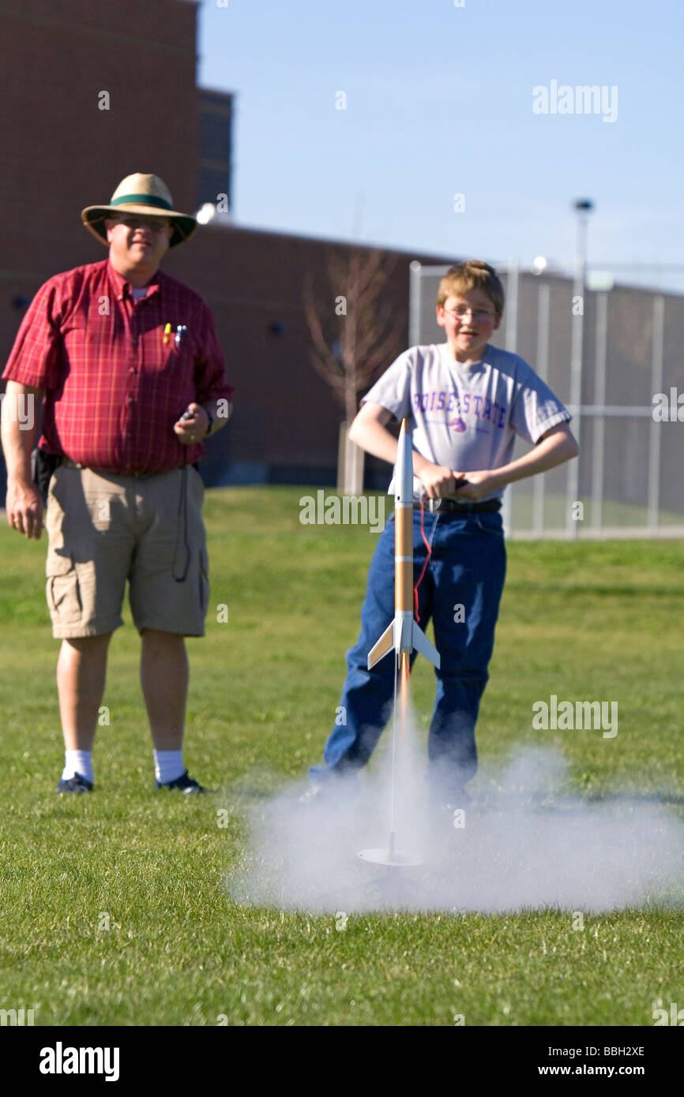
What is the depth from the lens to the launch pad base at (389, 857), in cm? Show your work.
Edge pixels: (360, 852), (420, 864)
Real size across the line of sight ≈ 20.2 cm
Apparent size = √((420 - 360)² + (864 - 852)²) = 61 px
Focal length ≈ 2910 px
Depth = focal length × real size / apparent size = 2910 × 20.2 / 61 = 963.6 cm
